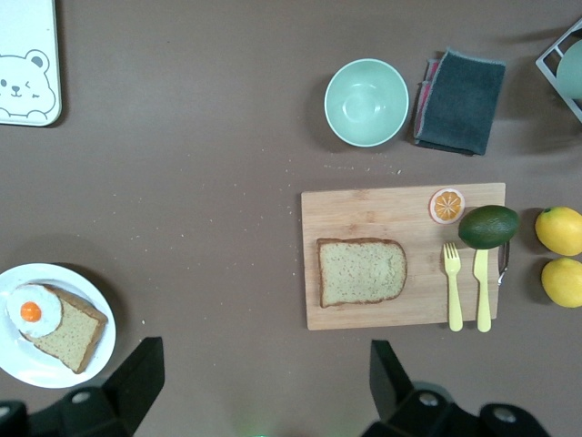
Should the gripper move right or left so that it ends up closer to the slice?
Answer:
right
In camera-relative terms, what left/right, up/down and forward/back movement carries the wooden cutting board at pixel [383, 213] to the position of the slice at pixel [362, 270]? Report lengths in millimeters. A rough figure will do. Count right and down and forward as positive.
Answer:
-34, +92, -1
